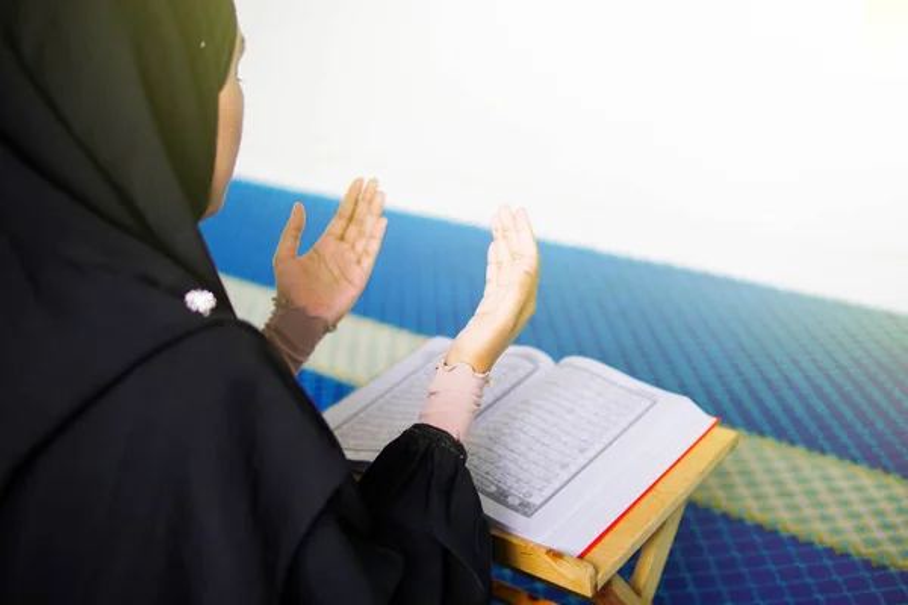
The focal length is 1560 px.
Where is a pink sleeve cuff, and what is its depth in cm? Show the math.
Pixel: (454, 398)
Opposite edges: (442, 430), (468, 365)
Span in pixels = √((468 − 442)² + (430 − 365)²) = 70 px
Physical span ≈ 6.2 cm
Distance from the camera = focal length × physical span / span in pixels = 1560 × 6.2 / 70 = 138.2 cm
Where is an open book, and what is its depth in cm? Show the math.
Pixel: (541, 437)
Opposite edges: (332, 407), (680, 459)
Span in pixels = √((680 − 332)² + (459 − 407)²) = 352 px
Physical span ≈ 32.8 cm
Distance from the camera = focal length × physical span / span in pixels = 1560 × 32.8 / 352 = 145.4 cm
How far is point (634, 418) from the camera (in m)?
1.471
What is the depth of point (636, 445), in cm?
143.6
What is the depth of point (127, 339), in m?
1.165
